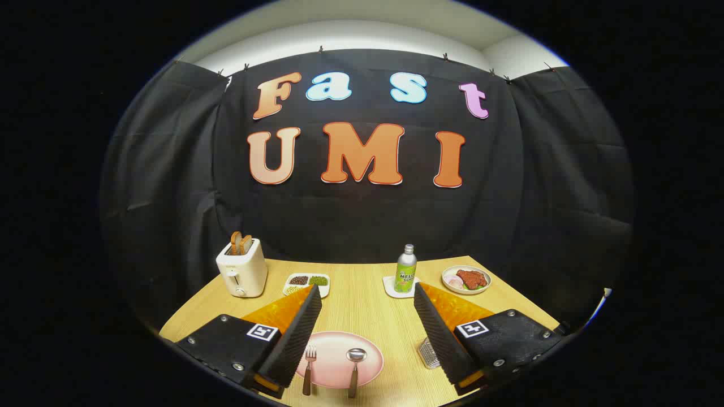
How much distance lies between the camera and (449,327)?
72 mm

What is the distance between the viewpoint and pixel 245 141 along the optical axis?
0.735 meters

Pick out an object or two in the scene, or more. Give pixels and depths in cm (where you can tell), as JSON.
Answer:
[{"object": "brown-handled fork", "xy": [309, 367]}, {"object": "brown-handled spoon", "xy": [354, 370]}, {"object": "round pink plate", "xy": [334, 345], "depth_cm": 31.0}]

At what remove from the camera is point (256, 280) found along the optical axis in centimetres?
46.4

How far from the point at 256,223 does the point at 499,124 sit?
1.439 metres

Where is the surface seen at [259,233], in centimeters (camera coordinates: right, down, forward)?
(-56.4, 13.2, 85.5)

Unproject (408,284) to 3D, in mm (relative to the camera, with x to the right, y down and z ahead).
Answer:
(133, 264, 534)

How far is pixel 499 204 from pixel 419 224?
0.463 meters

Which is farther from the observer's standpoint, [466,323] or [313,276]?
[313,276]

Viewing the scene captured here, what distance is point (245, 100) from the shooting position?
0.671m

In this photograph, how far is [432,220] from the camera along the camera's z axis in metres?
0.840

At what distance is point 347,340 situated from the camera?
1.064 ft

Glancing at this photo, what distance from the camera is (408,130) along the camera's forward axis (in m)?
0.736

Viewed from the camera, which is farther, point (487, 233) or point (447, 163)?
point (487, 233)

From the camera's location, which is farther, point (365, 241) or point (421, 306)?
point (365, 241)

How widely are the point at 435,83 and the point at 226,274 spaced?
49.31 inches

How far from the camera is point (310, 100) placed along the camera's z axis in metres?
0.694

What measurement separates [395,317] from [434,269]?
341 mm
